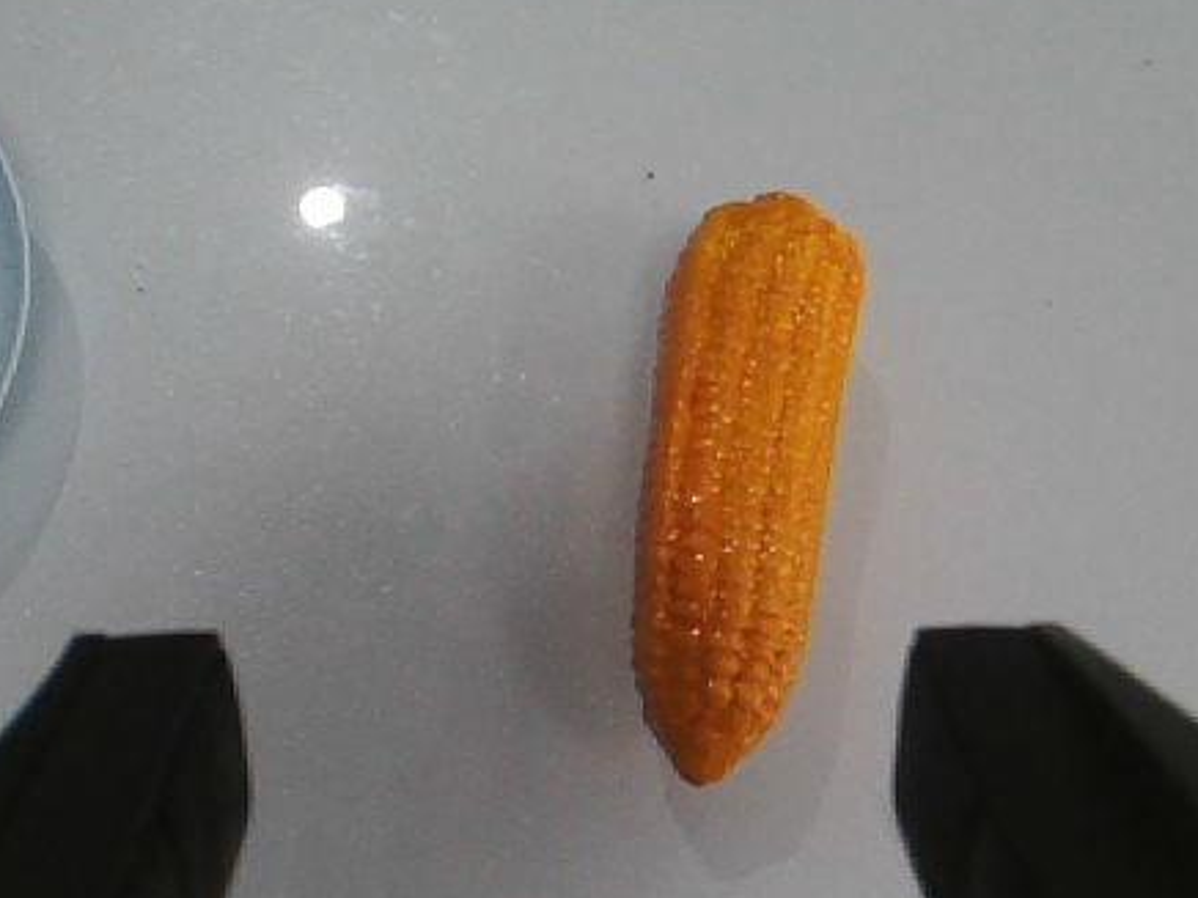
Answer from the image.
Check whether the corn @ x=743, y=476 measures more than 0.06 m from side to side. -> no
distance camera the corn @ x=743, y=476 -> Roughly 29.3 cm.
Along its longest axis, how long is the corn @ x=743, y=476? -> About 13.6 cm.
